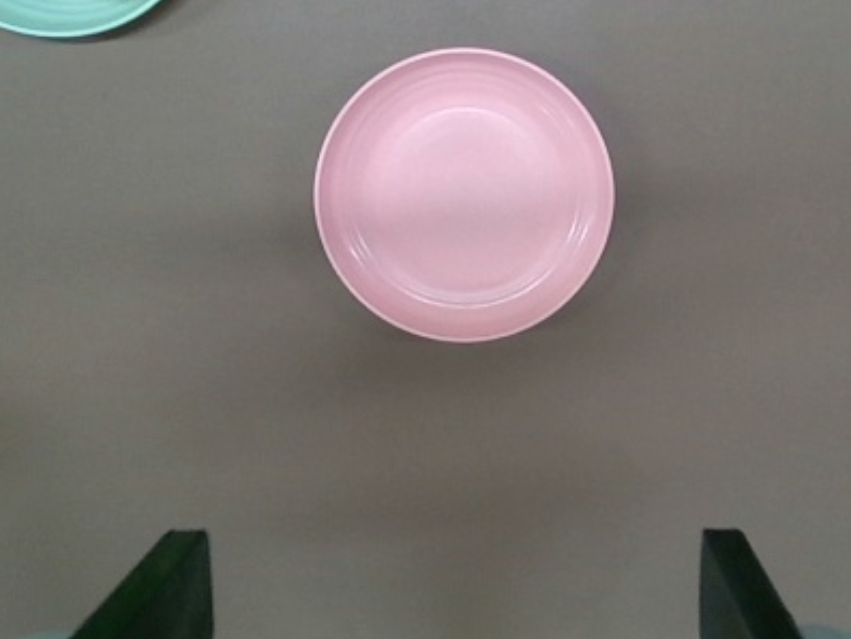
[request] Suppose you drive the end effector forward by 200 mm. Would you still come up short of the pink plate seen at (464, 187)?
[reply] Yes.
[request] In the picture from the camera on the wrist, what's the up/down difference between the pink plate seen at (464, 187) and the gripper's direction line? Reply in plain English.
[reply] In the wrist camera image, the vertical offset of the pink plate seen at (464, 187) from the gripper's pointing line is 58 mm up.
